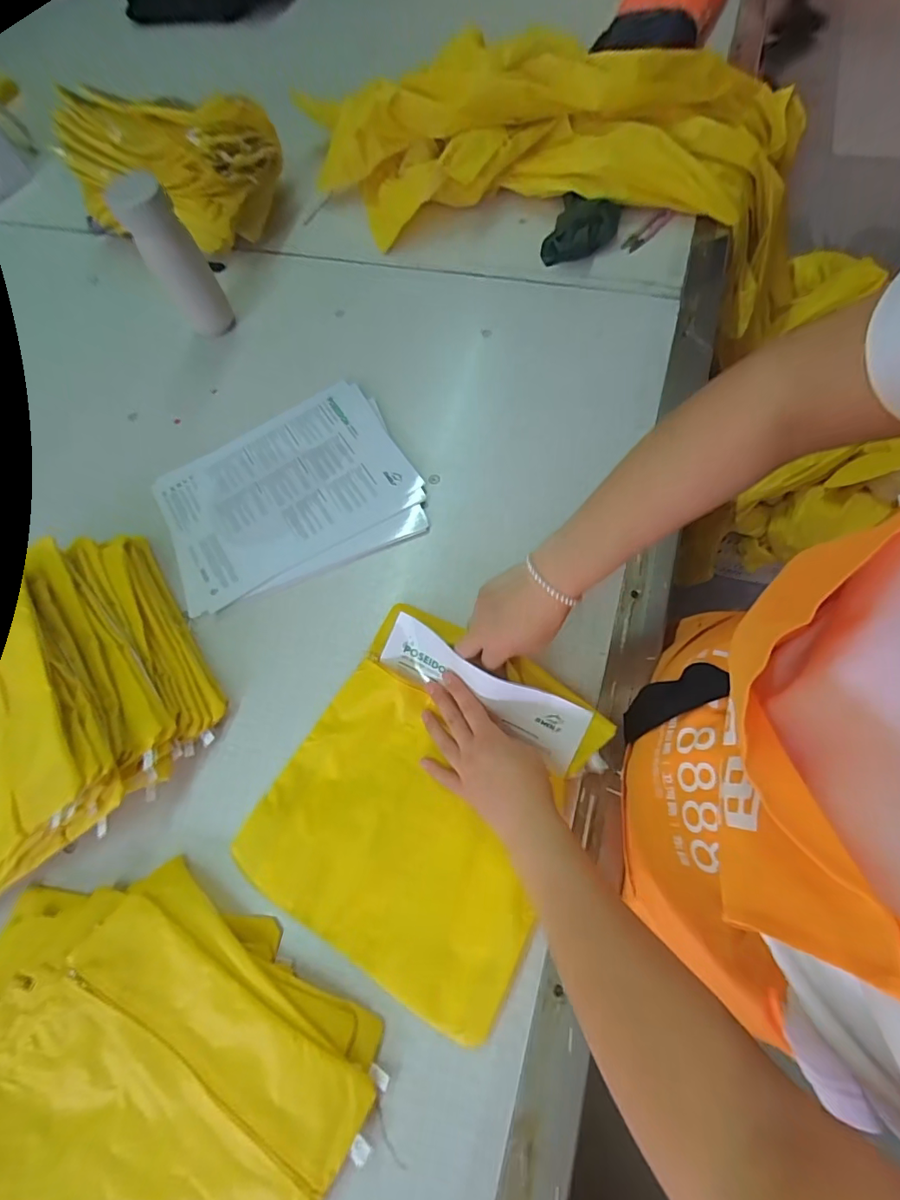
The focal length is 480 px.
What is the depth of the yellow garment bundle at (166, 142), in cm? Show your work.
Edge pixels: (58, 149), (282, 150)
Actual size ≈ 34.4 cm
Size in the image = √((282 - 58)² + (150 - 149)²) = 224 px
Depth = focal length · actual size / size in the image = 480 · 34.4 / 224 = 73.7 cm
